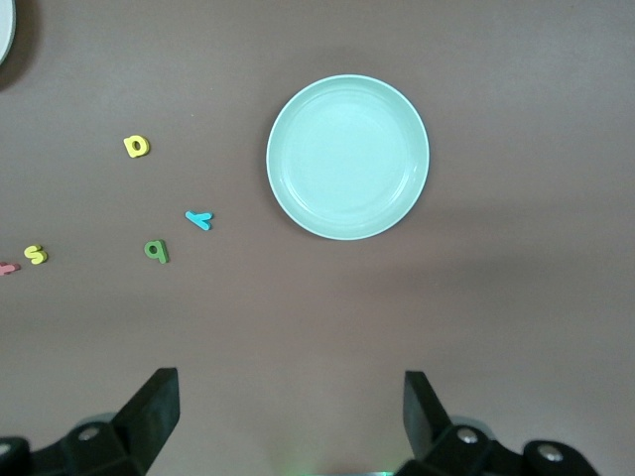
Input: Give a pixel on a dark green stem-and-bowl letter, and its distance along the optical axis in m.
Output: (157, 250), 0.51 m
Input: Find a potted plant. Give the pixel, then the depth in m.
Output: I can't find the potted plant in this picture.
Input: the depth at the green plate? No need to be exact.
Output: Close to 0.49 m.
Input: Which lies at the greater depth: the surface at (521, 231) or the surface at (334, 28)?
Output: The surface at (521, 231) is farther.
